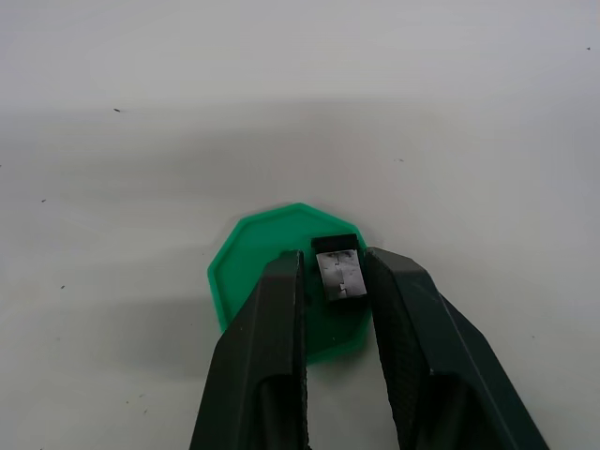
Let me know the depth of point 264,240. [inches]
Around 4.5 inches.
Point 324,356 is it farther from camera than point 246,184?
Nope.
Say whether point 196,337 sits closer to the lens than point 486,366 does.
Nope.
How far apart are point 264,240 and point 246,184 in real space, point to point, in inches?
Around 1.0 inches.
